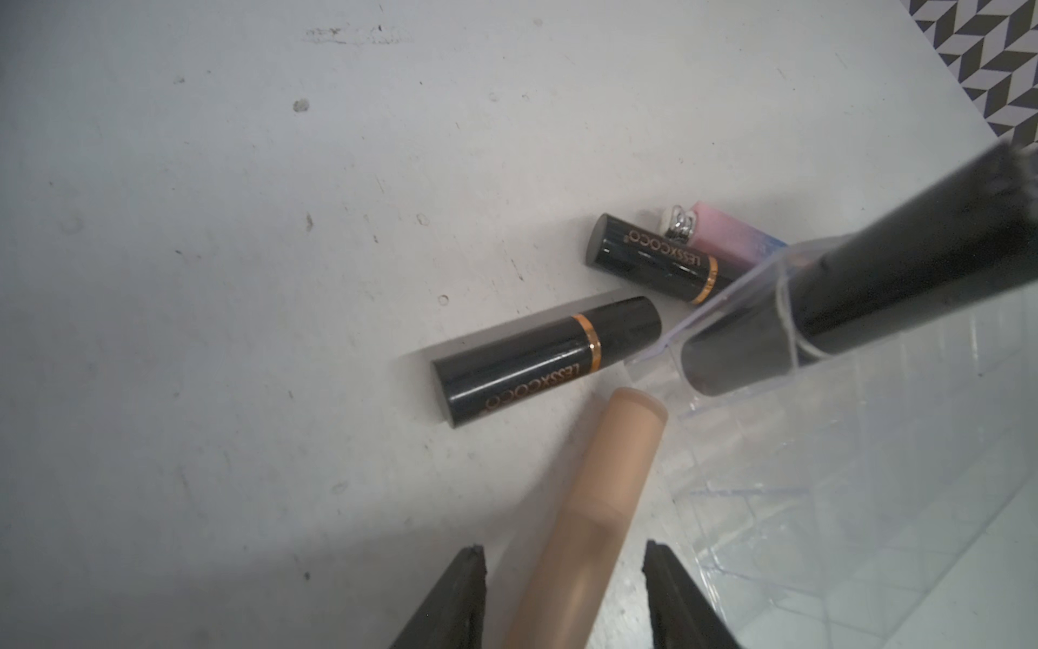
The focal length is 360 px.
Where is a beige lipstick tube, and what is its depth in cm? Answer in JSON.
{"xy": [564, 593], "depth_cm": 10.0}
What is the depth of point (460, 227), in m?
0.139
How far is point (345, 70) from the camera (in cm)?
14.4
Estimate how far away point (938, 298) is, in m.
0.066
